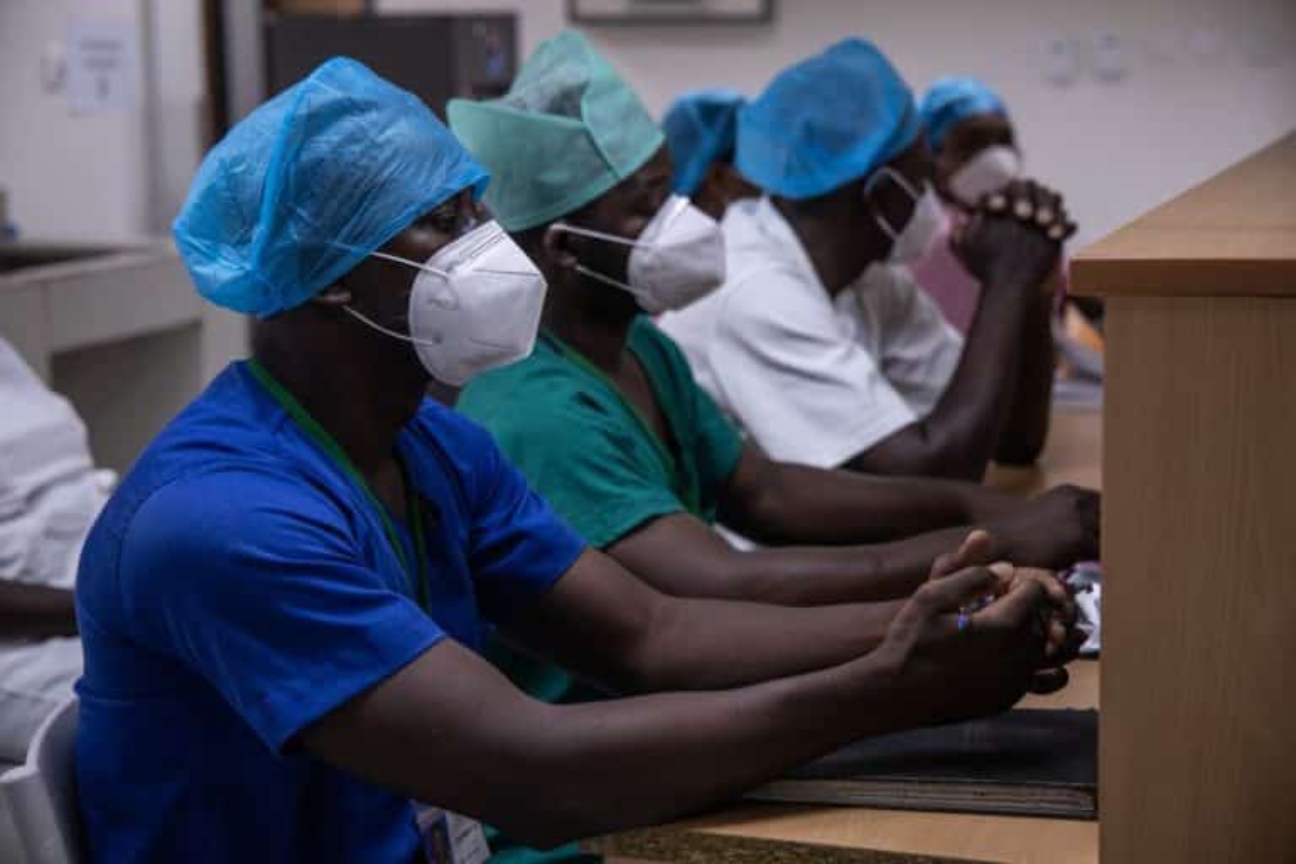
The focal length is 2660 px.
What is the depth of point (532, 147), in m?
2.767
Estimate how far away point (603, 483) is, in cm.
258.0
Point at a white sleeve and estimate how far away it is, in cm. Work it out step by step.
Pixel: (800, 373)
Edge pixels: (729, 289), (866, 449)
Size in pixels = √((866 - 729)² + (449 - 289)²) = 211 px
Physical size ≈ 25.2 cm
Distance from the camera = focal length · physical size / size in pixels = 2660 · 25.2 / 211 = 317.7 cm
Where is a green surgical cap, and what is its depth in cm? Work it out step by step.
Pixel: (556, 134)
Edge pixels: (486, 191), (628, 86)
Size in pixels = √((628 - 486)² + (191 - 86)²) = 177 px
Physical size ≈ 18.4 cm
Distance from the camera = focal length · physical size / size in pixels = 2660 · 18.4 / 177 = 276.5 cm
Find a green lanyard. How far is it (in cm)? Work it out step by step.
Pixel: (358, 481)
Edge pixels: (255, 360), (426, 608)
Size in pixels = √((426 - 255)² + (608 - 360)²) = 301 px
Physical size ≈ 24.9 cm
Distance from the camera = focal length · physical size / size in pixels = 2660 · 24.9 / 301 = 220.0 cm
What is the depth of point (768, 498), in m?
2.979
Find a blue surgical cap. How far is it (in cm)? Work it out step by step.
Pixel: (314, 189)
Edge pixels: (189, 267), (432, 115)
Size in pixels = √((432 - 189)² + (267 - 115)²) = 287 px
Physical size ≈ 23.7 cm
Distance from the camera = focal length · physical size / size in pixels = 2660 · 23.7 / 287 = 219.7 cm
